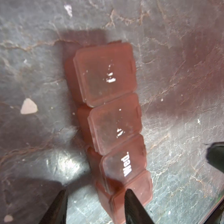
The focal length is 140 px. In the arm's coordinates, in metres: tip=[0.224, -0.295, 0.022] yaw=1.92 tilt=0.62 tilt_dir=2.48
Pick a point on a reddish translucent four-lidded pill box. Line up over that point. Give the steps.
Reddish translucent four-lidded pill box: pixel (112, 117)
Going straight down, the gripper lands at: (84, 186)
Error right in the picture ≈ 0.008 m
Error up in the picture ≈ 0.054 m
Picture right, in the arm's axes = (cos(yaw), sin(yaw)) = (cos(1.92), sin(1.92)) = (-0.342, 0.940)
Picture up, in the arm's axes = (-sin(yaw), cos(yaw)) = (-0.940, -0.342)
Move = error right × picture right + error up × picture up = 0.008 × (-0.342, 0.940) + 0.054 × (-0.940, -0.342) = (-0.053, -0.011) m
Goal = tip + move = (0.224, -0.295) + (-0.053, -0.011) = (0.171, -0.306) m
Distance to move = √((-0.053)² + (-0.011)²) = 0.054 m
Lined up before moving (within 0.02 m)? 0.054 ≥ 0.02, so no
